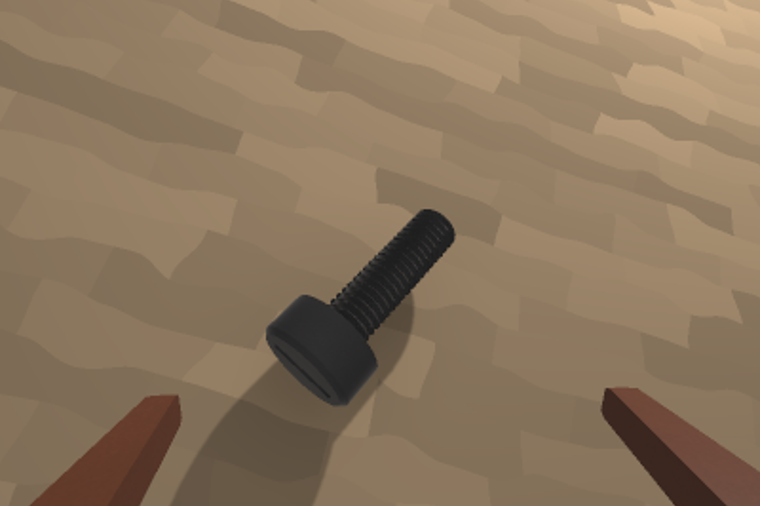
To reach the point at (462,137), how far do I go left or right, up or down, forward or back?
Right by 0.052 metres, then up by 0.046 metres, then forward by 0.165 metres.

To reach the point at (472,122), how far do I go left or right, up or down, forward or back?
Right by 0.059 metres, then up by 0.053 metres, then forward by 0.174 metres.

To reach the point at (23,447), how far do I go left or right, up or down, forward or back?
Left by 0.113 metres, then down by 0.042 metres, then forward by 0.039 metres.

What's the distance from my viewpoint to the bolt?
About 0.160 metres.

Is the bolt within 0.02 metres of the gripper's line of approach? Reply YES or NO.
YES.

